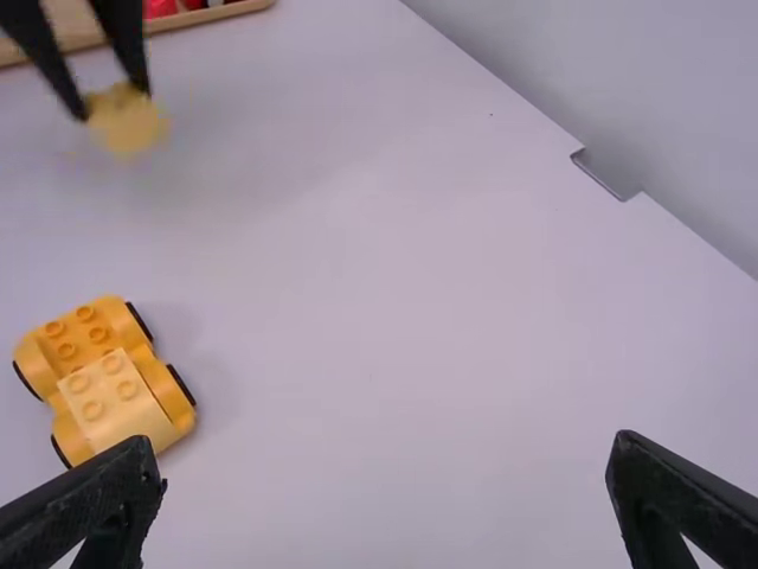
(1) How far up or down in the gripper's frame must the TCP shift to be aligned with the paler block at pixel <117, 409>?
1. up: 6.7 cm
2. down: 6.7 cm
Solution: 2.
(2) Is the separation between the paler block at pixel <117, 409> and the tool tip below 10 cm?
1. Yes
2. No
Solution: 2.
